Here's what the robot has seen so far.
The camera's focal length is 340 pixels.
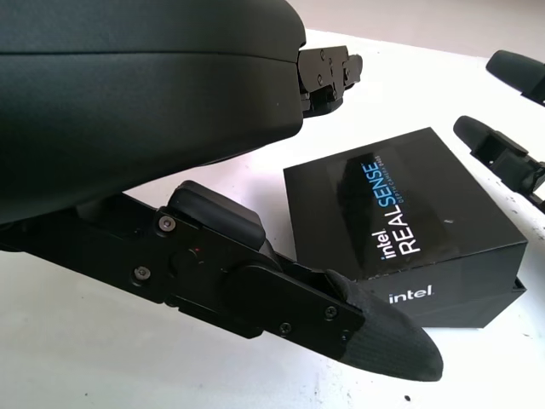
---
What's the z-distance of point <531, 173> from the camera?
Roughly 25.6 centimetres.

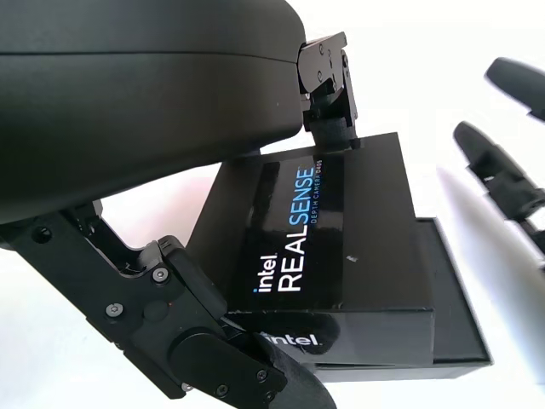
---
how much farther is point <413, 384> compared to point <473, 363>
Roughly 2.7 centimetres.

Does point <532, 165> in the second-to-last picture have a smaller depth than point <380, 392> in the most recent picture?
No.

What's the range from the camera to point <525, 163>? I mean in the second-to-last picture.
Roughly 25.8 centimetres.

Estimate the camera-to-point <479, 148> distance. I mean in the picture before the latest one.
Roughly 29.2 centimetres.

